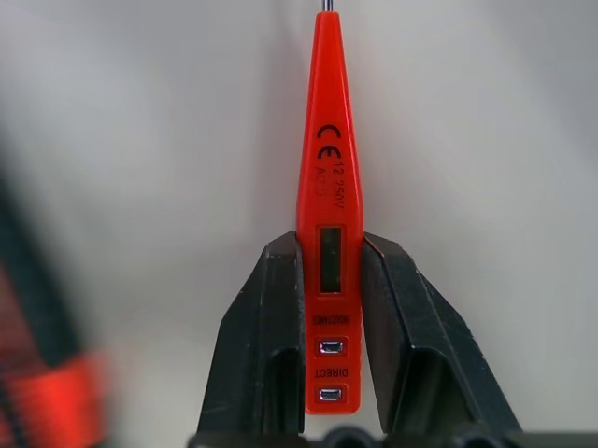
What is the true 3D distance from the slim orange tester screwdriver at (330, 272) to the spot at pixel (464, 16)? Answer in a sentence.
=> The slim orange tester screwdriver at (330, 272) and the spot at pixel (464, 16) sit about 0.070 metres from each other.
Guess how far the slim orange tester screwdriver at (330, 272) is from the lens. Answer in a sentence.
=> The distance between the camera and the slim orange tester screwdriver at (330, 272) comes out to 0.090 metres.
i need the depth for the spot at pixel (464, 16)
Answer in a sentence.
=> The depth at the spot at pixel (464, 16) is 0.088 metres.
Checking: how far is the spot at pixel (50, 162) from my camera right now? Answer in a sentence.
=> Measured from the camera, the spot at pixel (50, 162) is 0.094 metres away.
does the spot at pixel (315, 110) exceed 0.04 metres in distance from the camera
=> yes
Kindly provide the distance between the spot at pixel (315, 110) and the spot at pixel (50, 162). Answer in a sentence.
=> The real-world distance between the spot at pixel (315, 110) and the spot at pixel (50, 162) is approximately 0.069 metres.
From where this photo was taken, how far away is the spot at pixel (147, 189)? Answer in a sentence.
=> The distance from the camera to the spot at pixel (147, 189) is 0.096 metres.
